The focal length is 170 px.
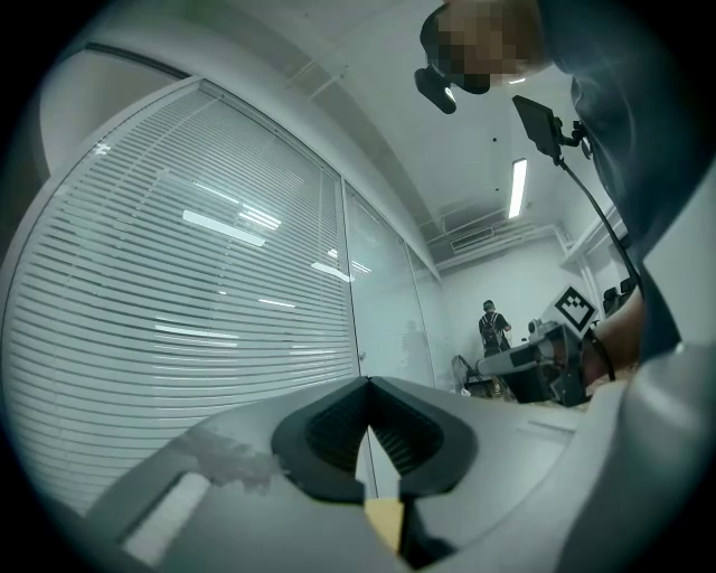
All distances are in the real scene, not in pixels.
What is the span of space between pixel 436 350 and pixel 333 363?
5.279 ft

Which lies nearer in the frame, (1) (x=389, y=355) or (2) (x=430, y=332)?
(1) (x=389, y=355)

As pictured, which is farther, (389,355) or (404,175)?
(404,175)

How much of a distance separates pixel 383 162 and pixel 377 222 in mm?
1308

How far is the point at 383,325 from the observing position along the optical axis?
101.6 cm

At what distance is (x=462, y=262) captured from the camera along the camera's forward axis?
10.974 ft

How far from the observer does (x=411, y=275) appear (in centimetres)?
183.7

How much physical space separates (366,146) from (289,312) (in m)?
2.381

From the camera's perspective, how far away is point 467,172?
2086mm

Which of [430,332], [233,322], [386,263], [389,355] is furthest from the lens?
[430,332]

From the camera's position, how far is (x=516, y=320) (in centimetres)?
257.2

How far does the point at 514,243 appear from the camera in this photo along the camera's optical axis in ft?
9.004

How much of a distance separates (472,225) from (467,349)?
262.6 cm

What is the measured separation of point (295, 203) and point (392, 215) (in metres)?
1.532

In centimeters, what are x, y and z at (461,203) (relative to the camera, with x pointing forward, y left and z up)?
(264.8, -186.3, 155.7)

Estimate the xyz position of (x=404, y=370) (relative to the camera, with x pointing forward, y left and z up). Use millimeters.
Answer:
(1049, -297, -563)

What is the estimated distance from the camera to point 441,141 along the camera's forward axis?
168.6 centimetres

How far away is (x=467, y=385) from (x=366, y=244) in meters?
3.063

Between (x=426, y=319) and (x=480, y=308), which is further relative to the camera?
(x=480, y=308)

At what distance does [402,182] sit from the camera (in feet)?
7.805

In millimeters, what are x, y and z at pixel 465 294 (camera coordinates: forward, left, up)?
(3233, -2236, -158)

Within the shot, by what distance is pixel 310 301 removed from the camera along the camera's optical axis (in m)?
0.632

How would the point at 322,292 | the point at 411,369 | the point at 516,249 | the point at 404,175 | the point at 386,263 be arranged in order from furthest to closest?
the point at 516,249
the point at 404,175
the point at 386,263
the point at 411,369
the point at 322,292
